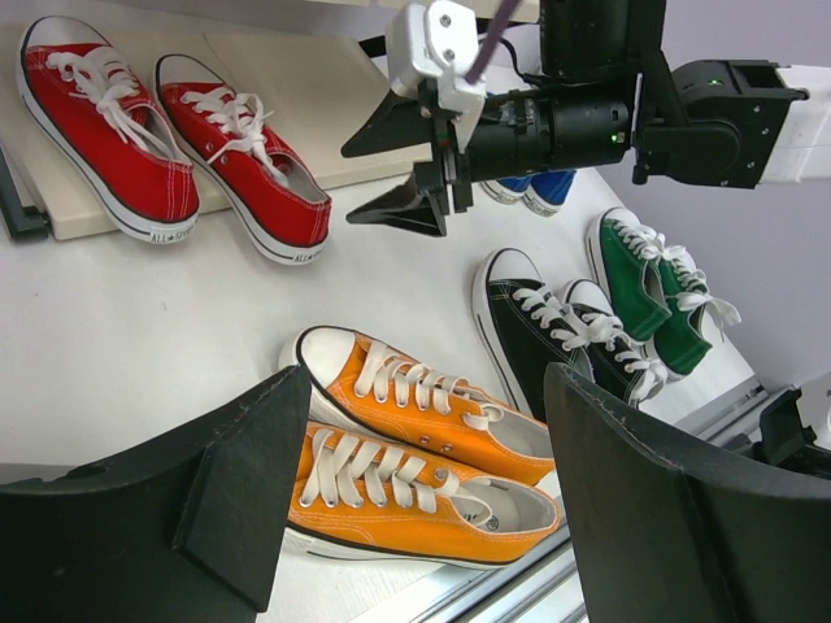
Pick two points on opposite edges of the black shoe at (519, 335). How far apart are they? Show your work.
Physical span ≈ 8.4 cm
Endpoints: (488, 351), (561, 314)
Span in pixels = √((561 - 488)² + (351 - 314)²) = 82 px
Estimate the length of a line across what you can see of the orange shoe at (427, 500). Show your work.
Physical span ≈ 7.2 cm
Endpoints: (413, 558), (438, 457)
Span in pixels = √((438 - 413)² + (558 - 457)²) = 104 px
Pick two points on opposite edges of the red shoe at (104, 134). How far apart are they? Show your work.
Physical span ≈ 7.9 cm
Endpoints: (72, 159), (151, 98)
Span in pixels = √((151 - 72)² + (159 - 98)²) = 100 px
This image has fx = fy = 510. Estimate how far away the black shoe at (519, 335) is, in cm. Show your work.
Distance from the camera = focal length × physical span / span in pixels = 510 × 8.4 / 82 = 52.2 cm
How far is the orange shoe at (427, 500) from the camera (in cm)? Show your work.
Distance from the camera = focal length × physical span / span in pixels = 510 × 7.2 / 104 = 35.3 cm
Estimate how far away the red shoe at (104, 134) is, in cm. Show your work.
Distance from the camera = focal length × physical span / span in pixels = 510 × 7.9 / 100 = 40.3 cm
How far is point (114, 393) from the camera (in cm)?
35.8
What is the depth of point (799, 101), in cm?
27.9
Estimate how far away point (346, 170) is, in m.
0.561
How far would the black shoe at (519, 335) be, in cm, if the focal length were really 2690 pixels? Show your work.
Distance from the camera = focal length × physical span / span in pixels = 2690 × 8.4 / 82 = 275.6 cm
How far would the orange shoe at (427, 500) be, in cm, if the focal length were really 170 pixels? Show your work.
Distance from the camera = focal length × physical span / span in pixels = 170 × 7.2 / 104 = 11.8 cm
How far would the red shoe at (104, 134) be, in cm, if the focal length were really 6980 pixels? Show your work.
Distance from the camera = focal length × physical span / span in pixels = 6980 × 7.9 / 100 = 551.4 cm
